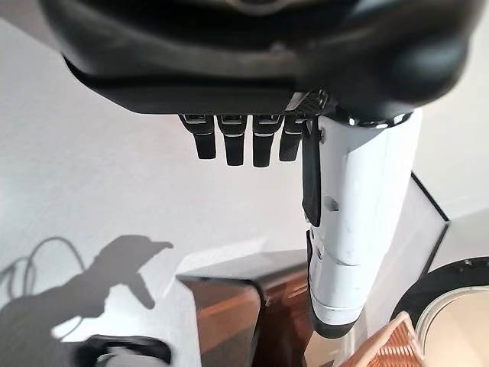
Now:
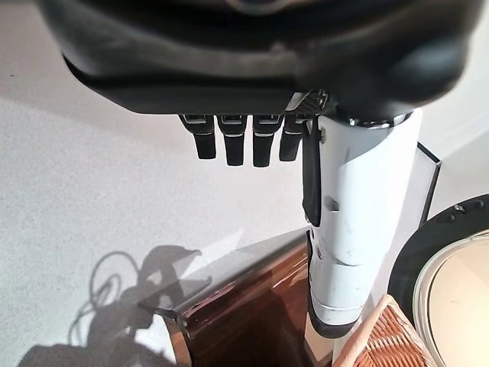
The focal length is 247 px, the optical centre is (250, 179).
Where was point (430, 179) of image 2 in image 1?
[437, 235]
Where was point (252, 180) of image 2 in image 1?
[281, 195]
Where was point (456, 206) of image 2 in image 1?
[466, 260]
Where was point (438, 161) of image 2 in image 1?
[448, 221]
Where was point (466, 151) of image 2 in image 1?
[476, 217]
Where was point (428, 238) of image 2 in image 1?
[435, 282]
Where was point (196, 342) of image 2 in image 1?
[269, 305]
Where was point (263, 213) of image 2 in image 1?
[285, 227]
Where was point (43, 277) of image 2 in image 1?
[105, 234]
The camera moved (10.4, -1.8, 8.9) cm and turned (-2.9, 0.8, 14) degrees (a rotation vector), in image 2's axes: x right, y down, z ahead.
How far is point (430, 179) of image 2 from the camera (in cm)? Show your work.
In image 1: (437, 235)
Lens distortion: small
Without the rotation = (437, 235) rotated by (2.9, -0.8, -14) degrees = (437, 176)
Shift in x = 437 − 430 = 7 px, too small to triangulate
Depth ≈ 136.5 cm
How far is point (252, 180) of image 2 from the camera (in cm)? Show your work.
In image 1: (281, 195)
Lens distortion: small
Without the rotation = (281, 195) rotated by (2.9, -0.8, -14) degrees = (279, 175)
Shift in x = 279 − 252 = 27 px
Pixels from centre = 279 − 250 = 29 px
Depth = (focal length × move right − pixels from centre × move ahead) / shift = (247 × 10.4 − 29 × 8.9) / 27 = (2568.8 − 258.1) / 27 = 2310.7 / 27 = 85.6 cm
